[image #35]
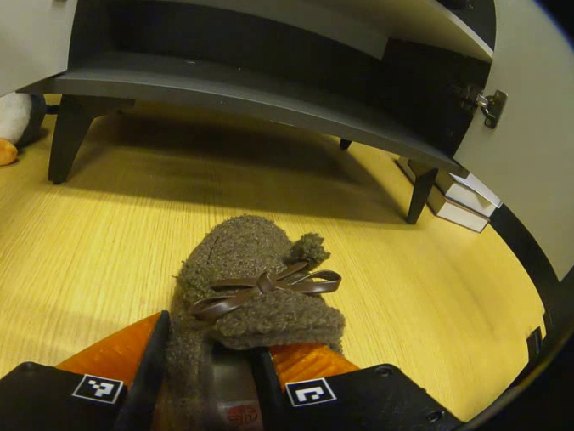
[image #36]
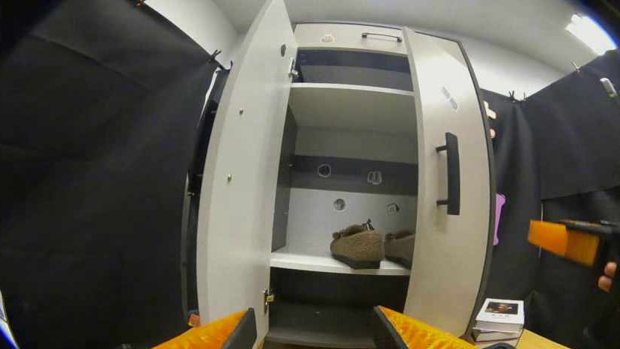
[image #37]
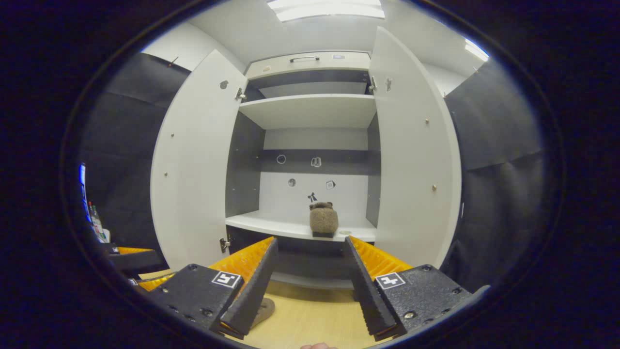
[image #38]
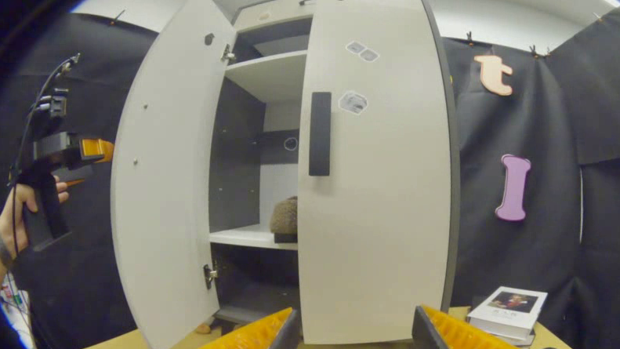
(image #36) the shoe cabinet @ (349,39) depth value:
57.5 centimeters
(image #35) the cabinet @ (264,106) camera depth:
20.4 centimeters
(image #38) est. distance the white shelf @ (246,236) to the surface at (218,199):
12.9 centimeters
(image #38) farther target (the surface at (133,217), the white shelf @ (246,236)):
the white shelf @ (246,236)
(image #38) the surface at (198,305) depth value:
41.1 centimeters
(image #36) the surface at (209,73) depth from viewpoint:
115.3 centimeters
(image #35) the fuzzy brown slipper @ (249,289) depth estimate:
12.2 centimeters
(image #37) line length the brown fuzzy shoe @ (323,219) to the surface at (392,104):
33.1 centimeters
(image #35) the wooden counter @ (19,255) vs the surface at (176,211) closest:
the wooden counter @ (19,255)
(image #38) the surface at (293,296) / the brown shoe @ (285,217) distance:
28.4 centimeters
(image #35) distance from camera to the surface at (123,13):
24.3 centimeters
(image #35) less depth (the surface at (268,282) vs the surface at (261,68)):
the surface at (268,282)
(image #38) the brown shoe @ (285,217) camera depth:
42.7 centimeters
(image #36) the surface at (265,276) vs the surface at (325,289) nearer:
the surface at (265,276)
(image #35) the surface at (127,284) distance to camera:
15.5 centimeters
